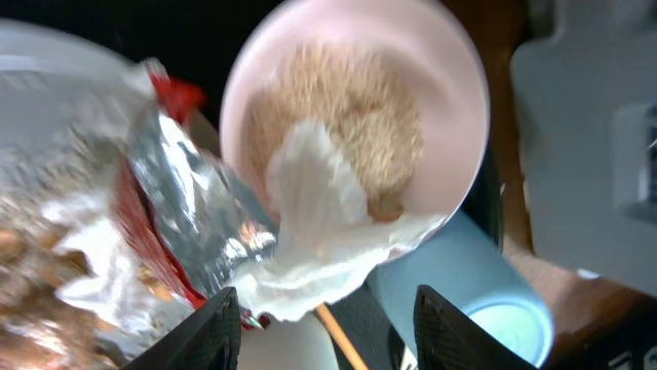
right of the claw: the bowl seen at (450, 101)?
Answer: Yes
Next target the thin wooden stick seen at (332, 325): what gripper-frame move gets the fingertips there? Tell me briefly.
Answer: About 0.2 centimetres to the right, 9.3 centimetres down and 7.4 centimetres forward.
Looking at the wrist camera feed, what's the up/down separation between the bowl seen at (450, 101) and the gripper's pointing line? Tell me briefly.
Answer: 3.6 centimetres up relative to the gripper axis.
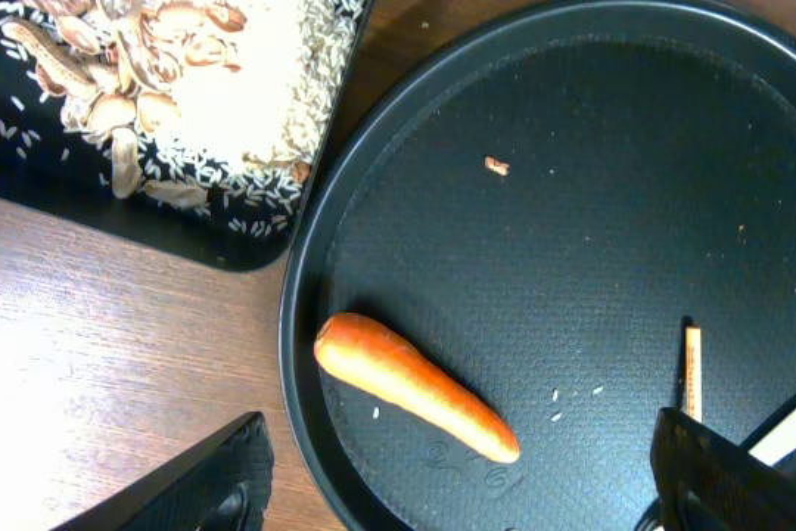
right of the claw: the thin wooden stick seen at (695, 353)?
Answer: Yes
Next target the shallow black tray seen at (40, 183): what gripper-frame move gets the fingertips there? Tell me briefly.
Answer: About 19.2 centimetres to the left, 1.2 centimetres up and 13.7 centimetres forward.
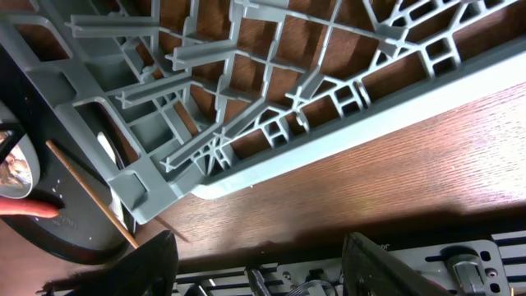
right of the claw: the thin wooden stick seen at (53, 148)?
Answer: No
